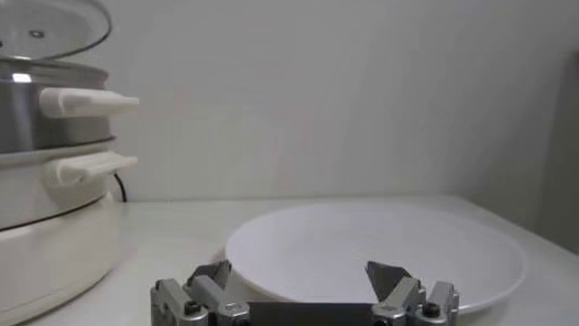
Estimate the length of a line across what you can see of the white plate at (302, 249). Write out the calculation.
Physical size ≈ 29.8 cm
Opposite edges: (228, 243), (525, 262)
Size in pixels = √((525 − 228)² + (262 − 243)²) = 298 px
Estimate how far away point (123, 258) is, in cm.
45.1
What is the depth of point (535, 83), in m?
0.689
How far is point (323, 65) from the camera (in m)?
0.669
